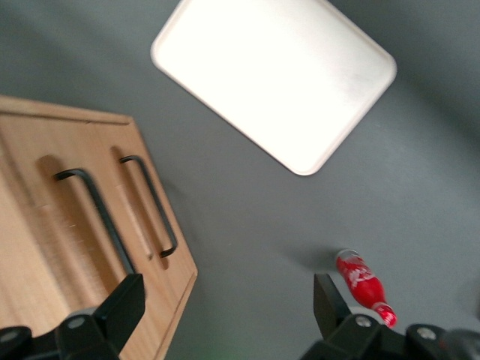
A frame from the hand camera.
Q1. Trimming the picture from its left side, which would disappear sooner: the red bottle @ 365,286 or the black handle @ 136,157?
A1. the black handle

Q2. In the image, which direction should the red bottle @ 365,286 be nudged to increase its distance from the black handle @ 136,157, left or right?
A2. right

